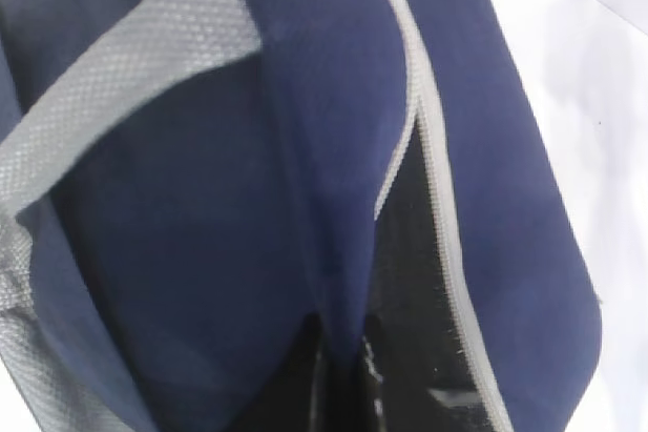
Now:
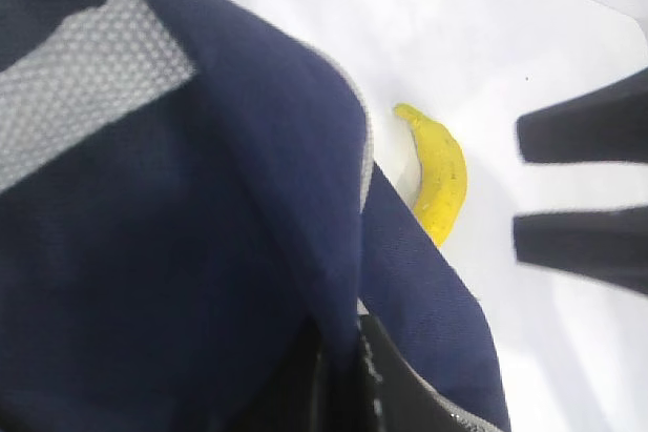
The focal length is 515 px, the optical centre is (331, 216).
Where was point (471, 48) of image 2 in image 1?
[544, 83]
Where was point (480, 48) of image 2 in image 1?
[553, 85]
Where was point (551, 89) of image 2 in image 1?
[615, 139]
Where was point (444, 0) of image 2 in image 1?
[528, 30]
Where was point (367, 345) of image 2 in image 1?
on the gripper
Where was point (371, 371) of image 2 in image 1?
on the gripper
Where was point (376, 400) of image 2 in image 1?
on the gripper
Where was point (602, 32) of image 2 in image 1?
out of view
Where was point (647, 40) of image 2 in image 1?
out of view
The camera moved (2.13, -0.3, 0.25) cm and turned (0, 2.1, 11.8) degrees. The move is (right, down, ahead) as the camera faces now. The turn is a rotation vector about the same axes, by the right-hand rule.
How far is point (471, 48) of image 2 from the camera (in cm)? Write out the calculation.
In image 1: (544, 83)
Lens distortion: small
With the camera's turn undone = (544, 83) rotated by (0, -2.1, -11.8) degrees = (491, 46)
Shift in x = 491 - 471 = 20 px
Pixels from centre = 491 - 331 = 160 px
Depth = (focal length * move right - pixels from centre * move ahead) / shift = (515 * 2.13 - 160 * 0.25) / 20 = (1096.95 - 40) / 20 = 1056.95 / 20 = 52.8 cm
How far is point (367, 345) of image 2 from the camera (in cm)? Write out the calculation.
In image 1: it moves with the camera, so can't triangulate
Estimated depth ≈ 10.4 cm
